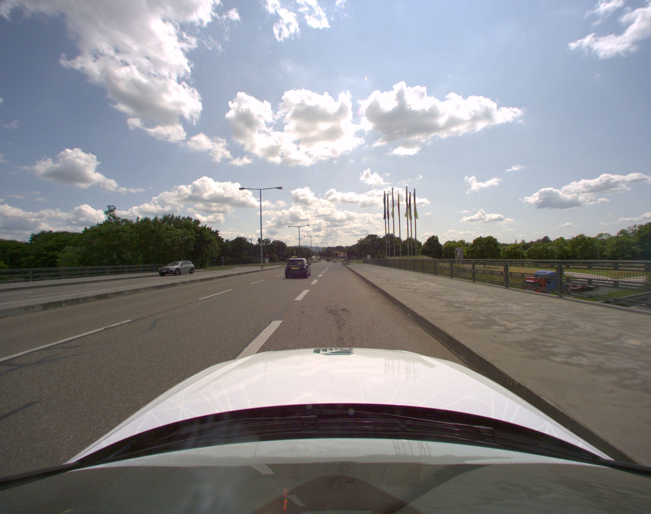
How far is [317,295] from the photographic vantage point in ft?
31.5

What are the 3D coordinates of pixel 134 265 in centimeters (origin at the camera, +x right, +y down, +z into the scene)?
(-2460, 122, 3070)

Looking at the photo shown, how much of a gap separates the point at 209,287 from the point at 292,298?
5.38 m

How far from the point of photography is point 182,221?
4043 centimetres

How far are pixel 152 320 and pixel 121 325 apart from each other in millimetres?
574

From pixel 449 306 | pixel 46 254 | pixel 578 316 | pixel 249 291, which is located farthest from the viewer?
pixel 46 254

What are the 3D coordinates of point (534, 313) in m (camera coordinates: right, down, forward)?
(4.32, 1.20, 5.15)

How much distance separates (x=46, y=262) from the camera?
56.0 meters

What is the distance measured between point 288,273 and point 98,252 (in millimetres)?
31226

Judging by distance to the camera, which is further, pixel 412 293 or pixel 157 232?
pixel 157 232

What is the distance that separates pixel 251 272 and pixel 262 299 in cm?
1631

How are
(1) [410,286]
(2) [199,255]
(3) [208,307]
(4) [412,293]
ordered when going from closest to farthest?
(3) [208,307], (4) [412,293], (1) [410,286], (2) [199,255]

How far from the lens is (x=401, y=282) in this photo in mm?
11862

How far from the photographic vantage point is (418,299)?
23.7ft

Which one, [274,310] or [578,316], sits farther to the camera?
[274,310]

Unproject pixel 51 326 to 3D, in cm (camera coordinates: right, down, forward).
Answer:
(-610, 153, 534)

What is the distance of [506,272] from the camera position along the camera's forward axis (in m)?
9.12

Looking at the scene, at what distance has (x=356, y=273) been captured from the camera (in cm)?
2284

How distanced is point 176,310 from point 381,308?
5843mm

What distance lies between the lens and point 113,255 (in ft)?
98.3

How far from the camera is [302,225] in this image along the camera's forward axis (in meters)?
64.1

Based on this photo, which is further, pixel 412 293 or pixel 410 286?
pixel 410 286

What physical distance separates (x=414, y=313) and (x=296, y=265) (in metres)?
12.6
